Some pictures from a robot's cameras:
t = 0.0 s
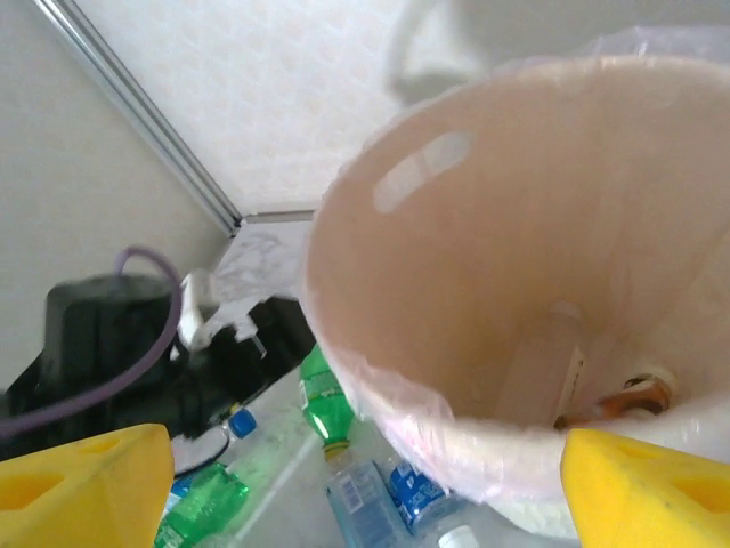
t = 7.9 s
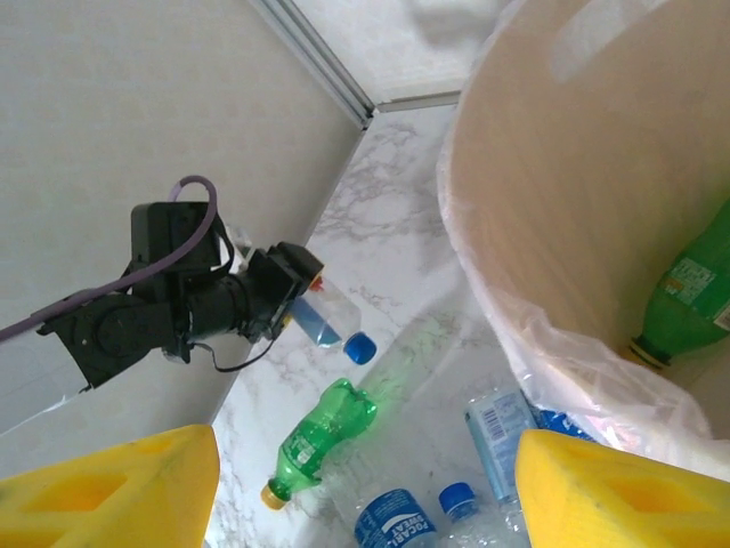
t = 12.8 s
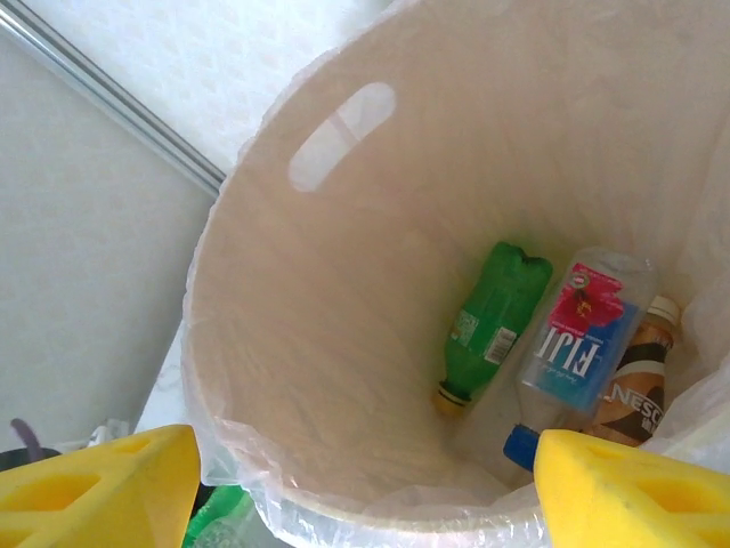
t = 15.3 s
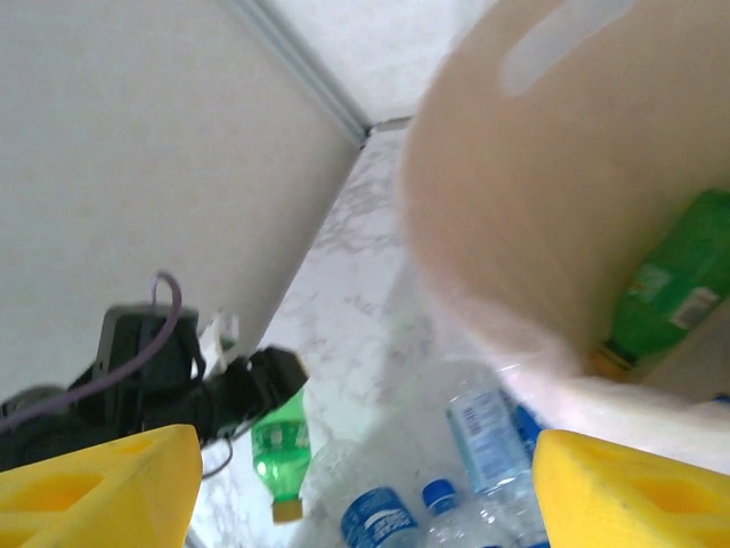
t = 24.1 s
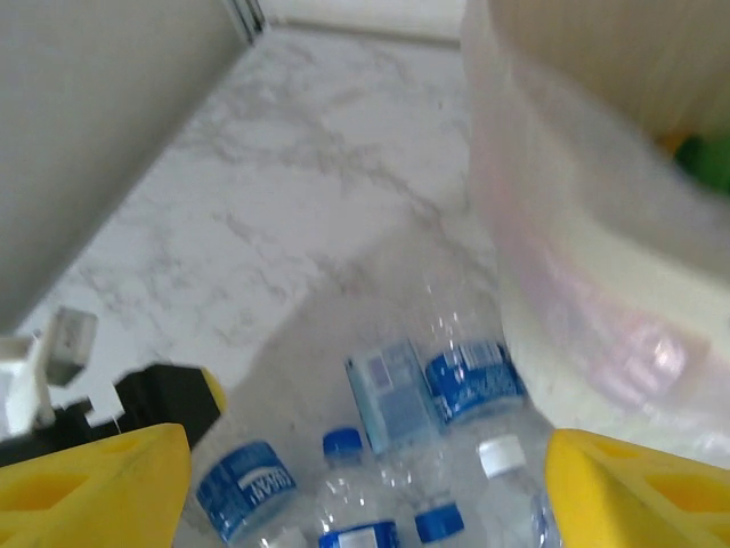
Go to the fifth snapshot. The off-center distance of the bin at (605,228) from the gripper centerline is 56 millimeters right.
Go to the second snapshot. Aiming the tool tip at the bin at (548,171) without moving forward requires 99 millimeters right and 22 millimeters up.
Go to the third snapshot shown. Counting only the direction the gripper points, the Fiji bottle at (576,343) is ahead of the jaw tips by 183 millimeters.
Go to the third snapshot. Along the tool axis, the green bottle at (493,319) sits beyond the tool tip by 259 millimeters.
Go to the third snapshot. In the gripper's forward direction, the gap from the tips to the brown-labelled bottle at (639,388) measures 186 millimeters.
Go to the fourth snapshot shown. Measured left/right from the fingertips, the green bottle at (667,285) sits 219 millimeters right.
